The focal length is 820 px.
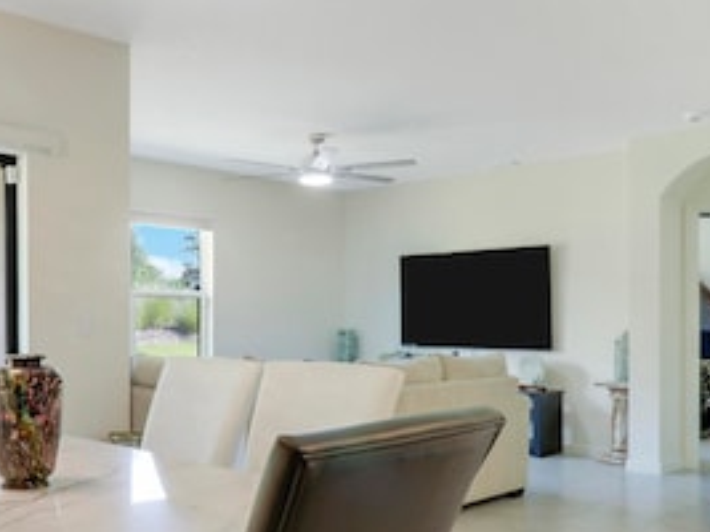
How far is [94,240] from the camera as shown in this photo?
3.97 m

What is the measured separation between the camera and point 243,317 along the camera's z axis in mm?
7572

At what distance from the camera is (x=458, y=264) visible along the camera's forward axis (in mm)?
7715

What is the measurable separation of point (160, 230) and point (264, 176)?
1121 millimetres

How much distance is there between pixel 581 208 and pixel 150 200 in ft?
11.8

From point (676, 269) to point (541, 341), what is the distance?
4.27 ft

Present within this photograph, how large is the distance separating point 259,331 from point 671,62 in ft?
14.2

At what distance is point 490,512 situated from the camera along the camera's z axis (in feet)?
15.6

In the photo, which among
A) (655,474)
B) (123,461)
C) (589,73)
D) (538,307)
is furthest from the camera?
(538,307)

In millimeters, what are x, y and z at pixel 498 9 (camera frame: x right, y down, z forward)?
(600, -1101, 3810)

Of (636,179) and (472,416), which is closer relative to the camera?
(472,416)

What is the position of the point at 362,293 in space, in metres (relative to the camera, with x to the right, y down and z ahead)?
(0.05, 0.31, 8.51)

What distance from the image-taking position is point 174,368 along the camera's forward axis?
2599 millimetres

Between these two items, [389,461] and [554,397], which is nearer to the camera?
[389,461]

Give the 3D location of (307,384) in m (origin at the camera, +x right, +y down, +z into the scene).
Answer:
(-0.14, 0.34, 2.31)

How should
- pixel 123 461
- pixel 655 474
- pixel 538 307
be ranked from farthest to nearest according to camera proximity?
pixel 538 307, pixel 655 474, pixel 123 461

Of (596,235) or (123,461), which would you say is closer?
(123,461)

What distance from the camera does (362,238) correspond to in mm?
8553

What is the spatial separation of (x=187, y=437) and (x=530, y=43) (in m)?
2.81

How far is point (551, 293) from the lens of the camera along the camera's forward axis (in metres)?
7.24

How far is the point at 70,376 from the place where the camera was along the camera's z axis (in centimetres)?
379

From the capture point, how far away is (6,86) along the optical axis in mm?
3643

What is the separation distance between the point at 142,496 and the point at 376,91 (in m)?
3.77
